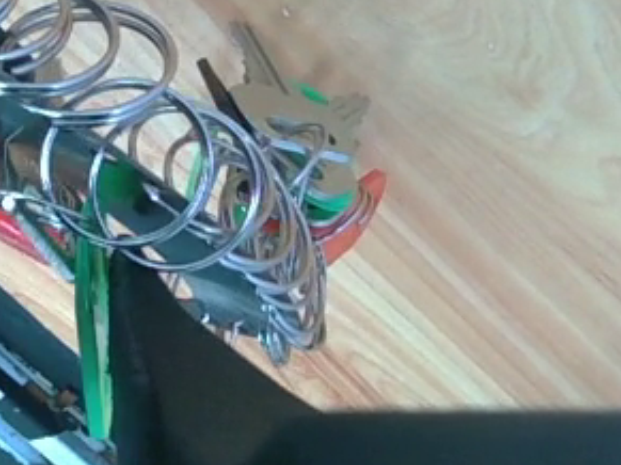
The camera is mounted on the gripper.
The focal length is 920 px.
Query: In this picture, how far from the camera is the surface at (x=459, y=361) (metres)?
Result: About 0.328 metres.
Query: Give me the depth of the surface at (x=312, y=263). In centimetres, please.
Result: About 14.0 centimetres.
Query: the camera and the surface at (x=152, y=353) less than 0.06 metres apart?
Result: No.
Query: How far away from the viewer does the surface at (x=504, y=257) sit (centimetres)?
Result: About 30.7 centimetres.
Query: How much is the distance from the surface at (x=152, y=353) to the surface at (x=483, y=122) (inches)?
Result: About 8.1 inches.
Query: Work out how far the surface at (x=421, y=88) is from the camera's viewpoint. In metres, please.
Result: About 0.277 metres.
